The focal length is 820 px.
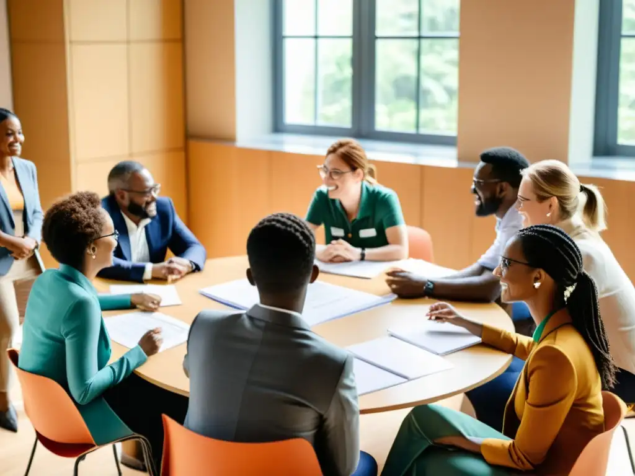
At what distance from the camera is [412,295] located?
3283 mm

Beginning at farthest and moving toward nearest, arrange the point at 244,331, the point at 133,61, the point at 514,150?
1. the point at 133,61
2. the point at 514,150
3. the point at 244,331

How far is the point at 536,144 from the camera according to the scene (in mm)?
4914

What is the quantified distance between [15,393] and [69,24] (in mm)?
2631

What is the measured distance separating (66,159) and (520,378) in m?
4.27

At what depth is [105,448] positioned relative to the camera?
3729 mm

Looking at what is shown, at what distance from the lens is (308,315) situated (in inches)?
119

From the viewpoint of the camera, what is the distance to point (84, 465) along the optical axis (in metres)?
3.57

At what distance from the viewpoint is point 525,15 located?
190 inches

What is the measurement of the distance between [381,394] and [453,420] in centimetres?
25

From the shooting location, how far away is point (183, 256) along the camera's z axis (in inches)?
147

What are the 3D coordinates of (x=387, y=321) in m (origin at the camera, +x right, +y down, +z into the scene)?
(0.26, 0.30, 3.00)

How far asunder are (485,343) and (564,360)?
0.67 metres

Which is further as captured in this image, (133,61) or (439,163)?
(133,61)

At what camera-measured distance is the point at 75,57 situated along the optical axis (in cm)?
570

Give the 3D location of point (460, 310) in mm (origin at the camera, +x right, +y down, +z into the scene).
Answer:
(551, 278, 3160)

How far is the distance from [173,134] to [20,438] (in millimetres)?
3175

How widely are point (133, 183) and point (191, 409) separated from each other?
1.87 m

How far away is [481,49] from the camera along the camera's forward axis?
5.05 metres

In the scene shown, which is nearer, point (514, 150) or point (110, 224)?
point (110, 224)

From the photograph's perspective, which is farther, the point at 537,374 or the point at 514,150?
the point at 514,150

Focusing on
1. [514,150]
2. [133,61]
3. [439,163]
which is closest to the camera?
[514,150]

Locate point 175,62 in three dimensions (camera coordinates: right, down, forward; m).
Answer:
(-1.11, -1.37, 6.43)
